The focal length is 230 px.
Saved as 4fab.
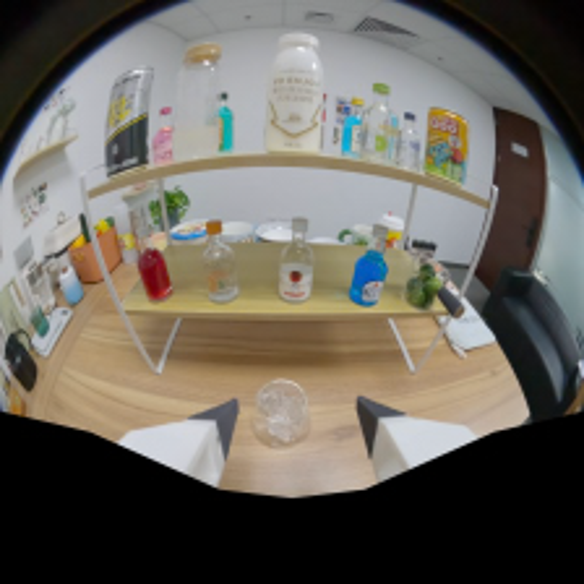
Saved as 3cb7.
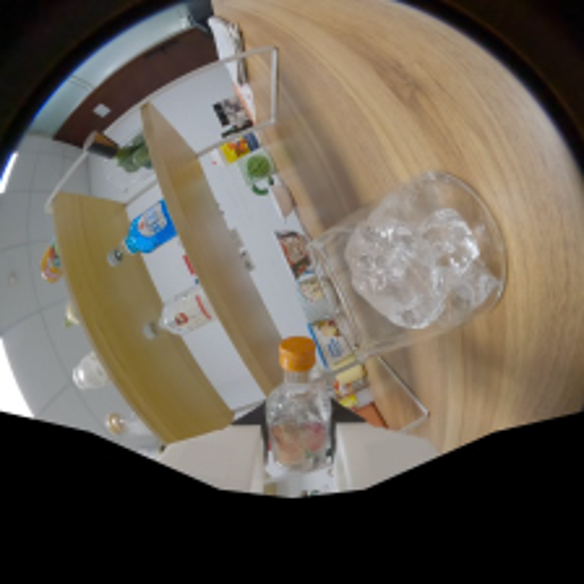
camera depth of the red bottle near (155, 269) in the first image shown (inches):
9.5
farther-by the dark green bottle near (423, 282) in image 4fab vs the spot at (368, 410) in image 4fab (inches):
6.0
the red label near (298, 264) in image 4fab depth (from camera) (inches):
9.6
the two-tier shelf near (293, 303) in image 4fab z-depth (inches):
10.8
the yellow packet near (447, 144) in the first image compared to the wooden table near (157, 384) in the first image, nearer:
yellow packet
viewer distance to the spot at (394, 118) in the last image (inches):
3.5
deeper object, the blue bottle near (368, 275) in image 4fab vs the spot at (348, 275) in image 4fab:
spot at (348, 275) in image 4fab
